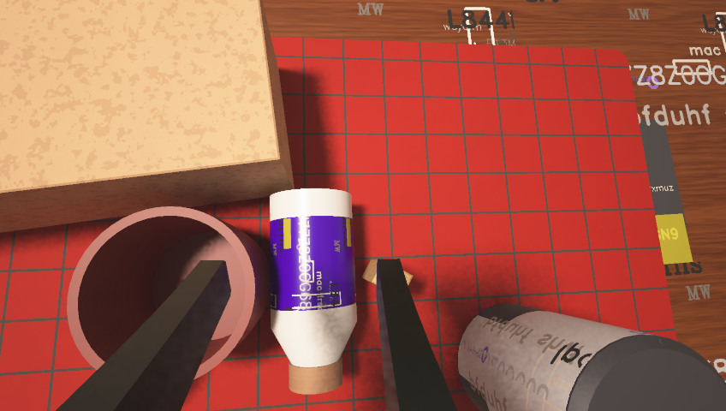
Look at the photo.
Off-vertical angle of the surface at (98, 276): 0 deg
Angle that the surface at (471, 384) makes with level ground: 90 deg
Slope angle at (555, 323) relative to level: 90 deg
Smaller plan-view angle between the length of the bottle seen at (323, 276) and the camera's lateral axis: 87 deg
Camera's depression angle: 79 deg
